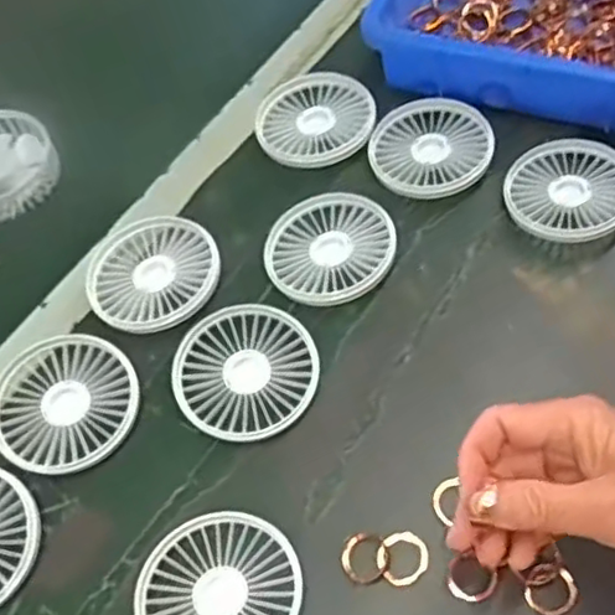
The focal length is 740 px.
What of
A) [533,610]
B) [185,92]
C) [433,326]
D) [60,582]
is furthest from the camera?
[185,92]

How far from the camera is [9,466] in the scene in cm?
46.1

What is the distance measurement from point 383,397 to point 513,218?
154mm

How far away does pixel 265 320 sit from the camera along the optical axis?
0.488m

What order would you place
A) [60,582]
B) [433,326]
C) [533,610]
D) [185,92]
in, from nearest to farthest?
[533,610] → [60,582] → [433,326] → [185,92]

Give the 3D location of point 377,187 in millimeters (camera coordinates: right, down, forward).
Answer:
(51, -84, 528)

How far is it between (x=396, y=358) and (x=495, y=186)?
151mm

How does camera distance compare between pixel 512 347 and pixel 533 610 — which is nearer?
pixel 533 610

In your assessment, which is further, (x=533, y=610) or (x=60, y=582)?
(x=60, y=582)

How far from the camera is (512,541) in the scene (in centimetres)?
34.8

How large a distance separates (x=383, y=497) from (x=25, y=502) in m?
0.207

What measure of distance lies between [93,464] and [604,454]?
301mm

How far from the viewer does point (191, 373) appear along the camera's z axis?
473 millimetres

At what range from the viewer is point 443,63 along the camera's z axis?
0.531m

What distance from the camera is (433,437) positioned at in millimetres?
446

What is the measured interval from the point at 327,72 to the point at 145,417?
0.297m

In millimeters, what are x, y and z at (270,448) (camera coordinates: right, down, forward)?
(-21, 86, 453)

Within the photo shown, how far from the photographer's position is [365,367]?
1.545 ft

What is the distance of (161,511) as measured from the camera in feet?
1.461

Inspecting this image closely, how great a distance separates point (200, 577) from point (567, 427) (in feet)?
0.719

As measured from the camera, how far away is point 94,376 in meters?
0.484

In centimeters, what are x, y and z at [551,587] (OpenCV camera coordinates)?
(13.3, 15.3, 38.5)
